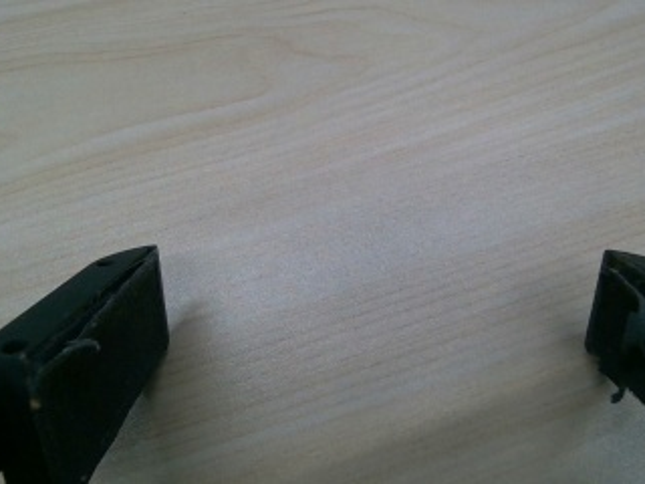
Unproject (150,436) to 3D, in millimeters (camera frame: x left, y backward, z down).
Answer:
(36, -92, 41)

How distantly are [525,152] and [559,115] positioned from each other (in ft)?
0.059

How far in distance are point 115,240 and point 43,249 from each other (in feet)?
0.060

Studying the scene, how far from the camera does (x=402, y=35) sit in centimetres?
14.1

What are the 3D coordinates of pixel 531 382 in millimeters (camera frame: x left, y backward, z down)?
(-45, -93, 30)

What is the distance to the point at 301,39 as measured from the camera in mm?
141

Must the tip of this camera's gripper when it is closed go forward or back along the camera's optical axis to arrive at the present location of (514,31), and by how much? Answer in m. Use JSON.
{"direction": "forward", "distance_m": 0.027}

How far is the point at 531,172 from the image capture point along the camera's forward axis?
116 millimetres

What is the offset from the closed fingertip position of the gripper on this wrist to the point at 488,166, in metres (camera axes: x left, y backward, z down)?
(-0.032, -0.004, -0.028)

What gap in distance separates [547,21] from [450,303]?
0.106 m

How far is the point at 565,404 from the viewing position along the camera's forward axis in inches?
3.58

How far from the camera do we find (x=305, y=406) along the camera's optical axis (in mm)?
93

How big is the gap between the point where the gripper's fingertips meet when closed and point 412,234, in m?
0.014

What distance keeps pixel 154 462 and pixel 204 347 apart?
0.081 ft

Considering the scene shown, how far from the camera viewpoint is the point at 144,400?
95mm

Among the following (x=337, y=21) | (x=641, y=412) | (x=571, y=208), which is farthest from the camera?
(x=337, y=21)

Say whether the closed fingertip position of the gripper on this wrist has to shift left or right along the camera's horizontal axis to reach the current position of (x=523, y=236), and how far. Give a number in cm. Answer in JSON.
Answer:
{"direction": "right", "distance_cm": 3.7}

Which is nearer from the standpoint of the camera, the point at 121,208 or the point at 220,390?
the point at 220,390

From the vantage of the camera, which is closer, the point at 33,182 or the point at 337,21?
the point at 33,182

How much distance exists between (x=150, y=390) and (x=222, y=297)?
25 millimetres

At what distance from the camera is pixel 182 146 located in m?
0.124

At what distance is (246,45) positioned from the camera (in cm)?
14.1

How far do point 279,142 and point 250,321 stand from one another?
5.2cm

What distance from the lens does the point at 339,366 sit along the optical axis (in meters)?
0.097

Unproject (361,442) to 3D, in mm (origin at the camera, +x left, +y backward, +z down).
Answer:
(-8, -90, 41)

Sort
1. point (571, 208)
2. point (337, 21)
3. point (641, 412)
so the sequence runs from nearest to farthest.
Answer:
1. point (641, 412)
2. point (571, 208)
3. point (337, 21)

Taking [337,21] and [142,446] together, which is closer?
[142,446]
